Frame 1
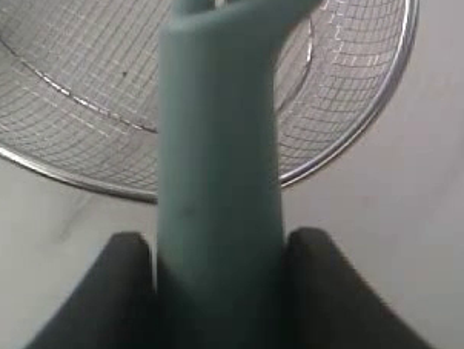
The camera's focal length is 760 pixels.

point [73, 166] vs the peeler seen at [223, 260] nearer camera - The peeler seen at [223, 260]
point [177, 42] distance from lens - 12 cm
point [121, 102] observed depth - 40 cm
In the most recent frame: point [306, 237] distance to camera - 11 cm
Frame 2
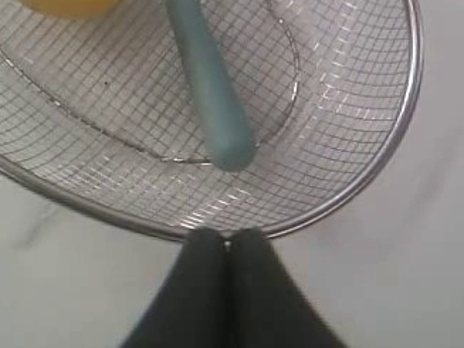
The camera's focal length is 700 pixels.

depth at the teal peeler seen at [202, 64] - 36 cm
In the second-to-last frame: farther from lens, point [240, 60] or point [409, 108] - Point [409, 108]
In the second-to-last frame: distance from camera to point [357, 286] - 10 cm
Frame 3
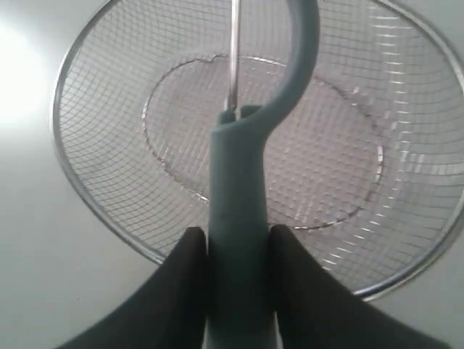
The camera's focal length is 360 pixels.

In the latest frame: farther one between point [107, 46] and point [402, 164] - Point [107, 46]
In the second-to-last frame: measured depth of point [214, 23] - 38 cm
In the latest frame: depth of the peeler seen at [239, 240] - 10 cm
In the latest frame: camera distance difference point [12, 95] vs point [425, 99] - 22 cm
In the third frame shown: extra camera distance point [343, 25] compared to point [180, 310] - 17 cm
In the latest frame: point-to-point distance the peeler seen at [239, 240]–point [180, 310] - 3 cm
